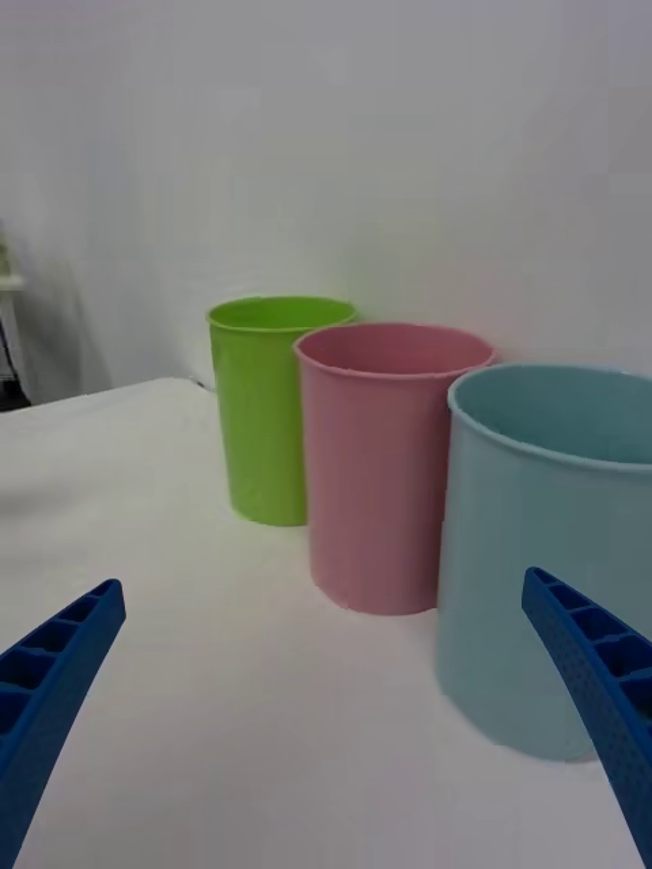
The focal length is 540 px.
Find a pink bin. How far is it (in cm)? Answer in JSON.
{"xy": [381, 462], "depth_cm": 39.8}
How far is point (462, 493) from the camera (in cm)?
32.1
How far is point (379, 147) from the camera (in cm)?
52.6
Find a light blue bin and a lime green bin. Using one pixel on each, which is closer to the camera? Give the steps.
Light blue bin: at (530, 516), depth ~ 28.2 cm
Lime green bin: at (265, 409), depth ~ 53.2 cm
Compare the depths: 28.2 < 53.2
Answer: light blue bin
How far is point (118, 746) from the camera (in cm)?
35.6
